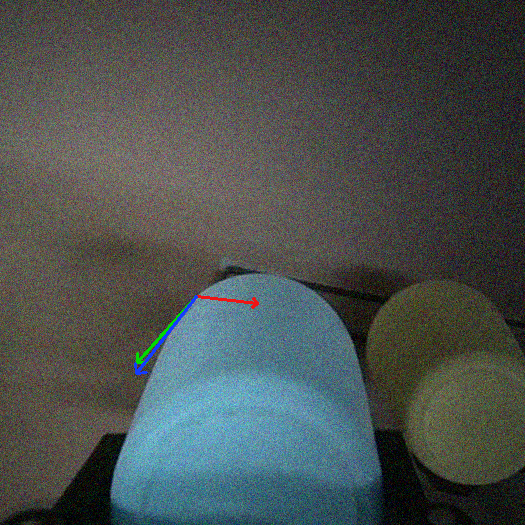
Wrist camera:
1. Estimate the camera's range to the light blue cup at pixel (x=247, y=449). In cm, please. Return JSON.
{"value_cm": 12.8}
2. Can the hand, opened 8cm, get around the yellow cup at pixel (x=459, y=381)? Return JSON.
{"value": true}
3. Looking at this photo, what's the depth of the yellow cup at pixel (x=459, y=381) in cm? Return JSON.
{"value_cm": 23.3}
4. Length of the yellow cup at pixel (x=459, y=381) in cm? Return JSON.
{"value_cm": 9.9}
